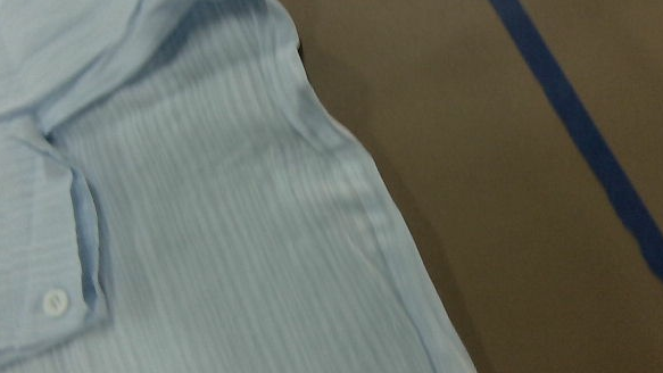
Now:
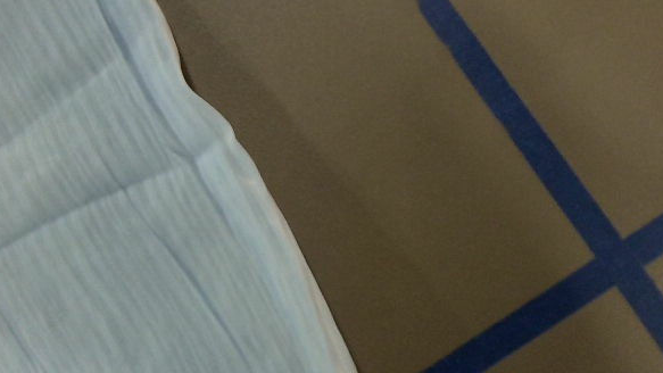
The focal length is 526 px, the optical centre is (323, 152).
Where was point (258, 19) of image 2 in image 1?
out of view
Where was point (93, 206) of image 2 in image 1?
out of view
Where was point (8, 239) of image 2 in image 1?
out of view
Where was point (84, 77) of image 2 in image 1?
out of view
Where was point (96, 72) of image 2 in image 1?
out of view
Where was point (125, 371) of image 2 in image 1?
out of view
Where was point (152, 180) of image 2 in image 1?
out of view
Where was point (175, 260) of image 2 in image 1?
out of view
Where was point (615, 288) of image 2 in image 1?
out of view
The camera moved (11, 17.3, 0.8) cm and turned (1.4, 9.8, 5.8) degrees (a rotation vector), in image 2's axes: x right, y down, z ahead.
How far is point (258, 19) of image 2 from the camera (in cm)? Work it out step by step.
In image 1: out of view, so can't triangulate
Depth by eye ≈ 18.3 cm
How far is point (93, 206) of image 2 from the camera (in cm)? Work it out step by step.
In image 1: out of view, so can't triangulate
Depth by eye ≈ 17.9 cm
